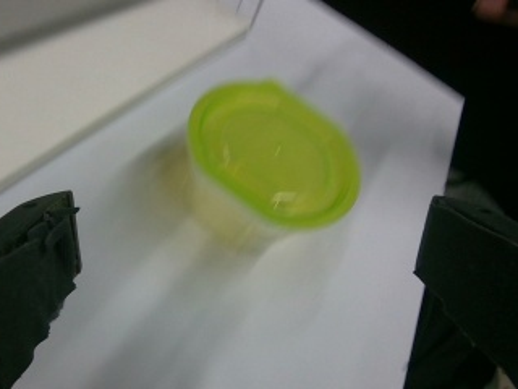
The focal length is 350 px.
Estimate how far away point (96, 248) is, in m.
0.196
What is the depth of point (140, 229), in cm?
21.1
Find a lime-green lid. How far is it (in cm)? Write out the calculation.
Position in the image: (271, 149)
Edge pixels: (199, 99), (351, 208)
Size in pixels = √((351 − 199)² + (208 − 99)²) = 187 px
Real size ≈ 10.1 cm
Depth = focal length × real size ÷ size in pixels = 350 × 10.1 ÷ 187 = 18.9 cm
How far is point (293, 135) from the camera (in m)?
0.215
